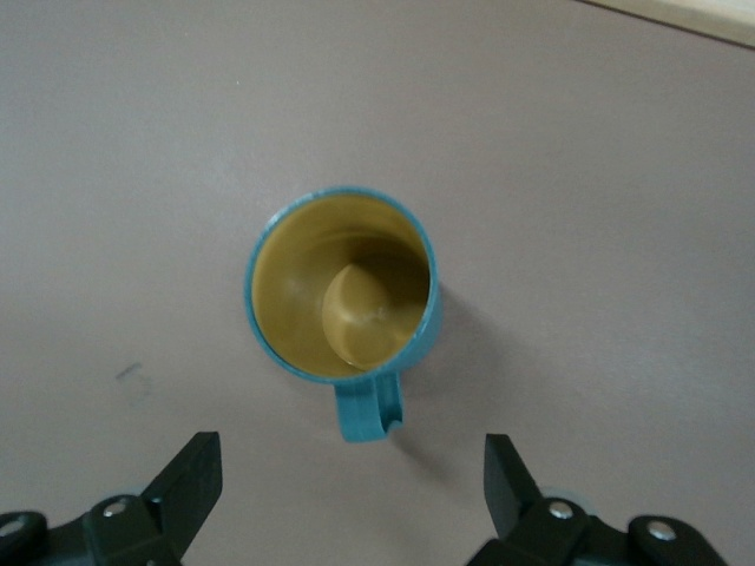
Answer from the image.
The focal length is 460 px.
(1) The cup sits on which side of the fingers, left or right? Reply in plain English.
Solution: That's left.
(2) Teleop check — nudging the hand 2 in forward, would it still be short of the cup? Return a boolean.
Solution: true
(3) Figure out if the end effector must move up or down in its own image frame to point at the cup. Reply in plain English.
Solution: It has to go up to point at the cup.
